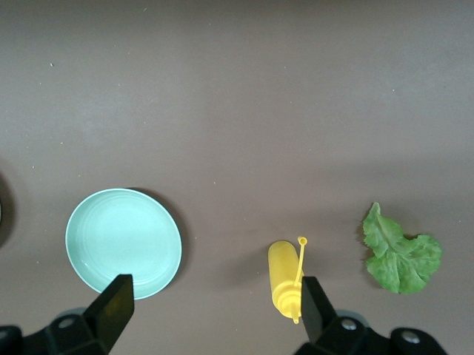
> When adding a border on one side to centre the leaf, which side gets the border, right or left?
right
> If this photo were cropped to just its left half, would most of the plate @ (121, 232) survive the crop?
yes
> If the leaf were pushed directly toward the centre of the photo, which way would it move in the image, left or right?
left
